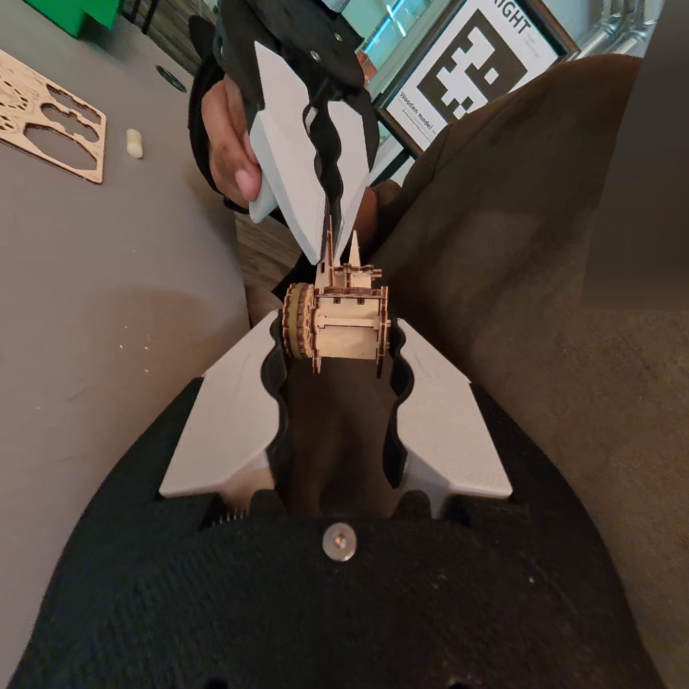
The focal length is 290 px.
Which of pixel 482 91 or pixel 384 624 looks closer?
pixel 384 624

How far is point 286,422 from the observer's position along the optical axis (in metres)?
0.077

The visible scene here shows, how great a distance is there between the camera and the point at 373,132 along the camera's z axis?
6.61 inches

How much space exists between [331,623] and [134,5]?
10.150ft

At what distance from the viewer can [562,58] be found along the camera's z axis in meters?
0.544

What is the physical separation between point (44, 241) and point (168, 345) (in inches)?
2.95

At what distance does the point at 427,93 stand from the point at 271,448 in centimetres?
80.4

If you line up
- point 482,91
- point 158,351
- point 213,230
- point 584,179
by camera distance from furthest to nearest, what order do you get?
point 482,91, point 213,230, point 584,179, point 158,351

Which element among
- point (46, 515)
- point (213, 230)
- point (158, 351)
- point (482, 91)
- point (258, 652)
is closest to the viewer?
point (258, 652)

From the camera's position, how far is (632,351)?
0.151 m

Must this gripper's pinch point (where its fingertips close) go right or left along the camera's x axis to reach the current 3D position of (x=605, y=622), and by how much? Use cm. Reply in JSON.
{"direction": "right", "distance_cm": 4.0}

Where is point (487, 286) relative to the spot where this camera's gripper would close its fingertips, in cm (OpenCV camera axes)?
(9.9, -2.6, 4.8)

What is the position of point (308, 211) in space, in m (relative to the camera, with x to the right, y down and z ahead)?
(-0.015, -0.056, 0.122)

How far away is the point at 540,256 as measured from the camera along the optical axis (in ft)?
0.614

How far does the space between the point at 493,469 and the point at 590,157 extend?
23.3 cm

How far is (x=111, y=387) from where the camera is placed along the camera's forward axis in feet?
0.427

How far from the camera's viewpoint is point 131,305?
6.22 inches

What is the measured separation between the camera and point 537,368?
6.63 inches

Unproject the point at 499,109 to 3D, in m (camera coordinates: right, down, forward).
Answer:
(0.139, -0.211, 0.260)

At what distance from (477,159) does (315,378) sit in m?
0.232

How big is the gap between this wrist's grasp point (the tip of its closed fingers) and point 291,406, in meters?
0.085

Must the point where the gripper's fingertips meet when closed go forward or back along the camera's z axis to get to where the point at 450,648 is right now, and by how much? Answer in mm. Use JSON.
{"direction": "back", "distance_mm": 113}

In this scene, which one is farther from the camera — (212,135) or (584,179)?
(584,179)

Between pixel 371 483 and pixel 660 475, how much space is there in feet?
0.455

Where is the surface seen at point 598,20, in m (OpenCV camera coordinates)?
(1.861, -2.376, 2.118)

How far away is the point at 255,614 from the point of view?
0.042 metres

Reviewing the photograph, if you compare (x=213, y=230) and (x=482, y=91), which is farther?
(x=482, y=91)
